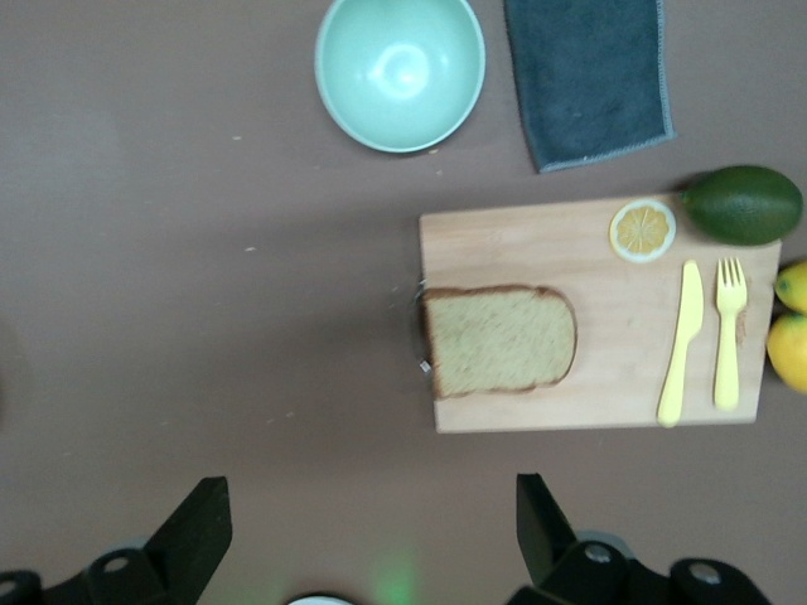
**How far away from the viewer does the cutting board at (547, 245) sit? Round it. Answer in a sentence.**
The distance from the camera to the cutting board at (547, 245) is 0.46 metres.

**Is the lemon slice at (643, 227) small enough across to fit a 0.11 metres opening?**
yes

**distance from the cutting board at (547, 245) to the lemon slice at (643, 227)? Round it. Answer in a sentence.**
distance from the cutting board at (547, 245) to the lemon slice at (643, 227) is roughly 0.09 metres

